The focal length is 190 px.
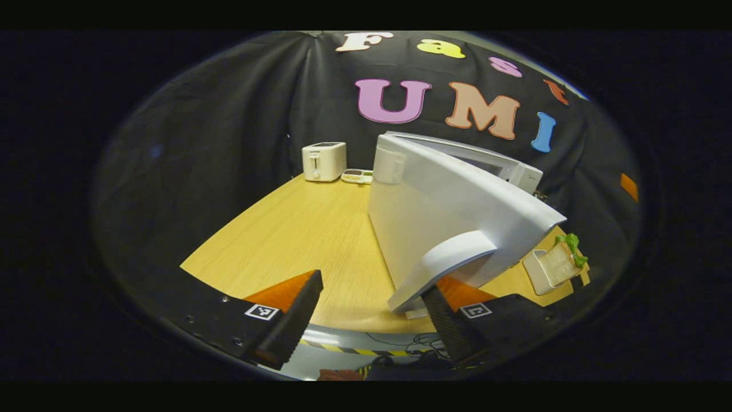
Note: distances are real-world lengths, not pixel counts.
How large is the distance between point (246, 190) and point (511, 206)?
79.9 cm

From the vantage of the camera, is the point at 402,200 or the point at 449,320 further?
the point at 402,200

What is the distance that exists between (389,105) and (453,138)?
31.5cm

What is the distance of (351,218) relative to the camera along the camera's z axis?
457 millimetres

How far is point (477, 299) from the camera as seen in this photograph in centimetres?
8.7

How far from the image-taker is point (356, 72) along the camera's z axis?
0.572 metres

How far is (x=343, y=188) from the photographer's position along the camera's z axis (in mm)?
620

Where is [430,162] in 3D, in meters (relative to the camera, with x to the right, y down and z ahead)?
(0.063, -0.053, 0.172)

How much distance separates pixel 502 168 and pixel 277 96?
872mm

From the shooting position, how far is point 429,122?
656mm

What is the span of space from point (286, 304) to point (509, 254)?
14.0cm

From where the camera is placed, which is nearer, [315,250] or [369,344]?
[369,344]

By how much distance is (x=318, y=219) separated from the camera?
44.0 cm

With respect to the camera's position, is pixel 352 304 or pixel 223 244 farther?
pixel 223 244

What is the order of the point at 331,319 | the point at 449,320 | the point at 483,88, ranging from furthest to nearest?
the point at 483,88
the point at 331,319
the point at 449,320

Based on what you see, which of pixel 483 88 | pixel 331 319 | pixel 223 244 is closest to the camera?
pixel 331 319

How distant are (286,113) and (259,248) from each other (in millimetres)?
700

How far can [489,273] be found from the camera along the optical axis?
0.329ft

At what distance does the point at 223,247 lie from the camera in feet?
0.996

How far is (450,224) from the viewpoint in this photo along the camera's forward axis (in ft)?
0.469

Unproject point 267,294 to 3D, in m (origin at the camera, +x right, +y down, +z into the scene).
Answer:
(-0.066, 0.064, 0.095)

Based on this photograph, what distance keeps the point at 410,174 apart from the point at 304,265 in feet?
0.815

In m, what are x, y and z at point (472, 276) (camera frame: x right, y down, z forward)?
(0.080, 0.059, 0.114)
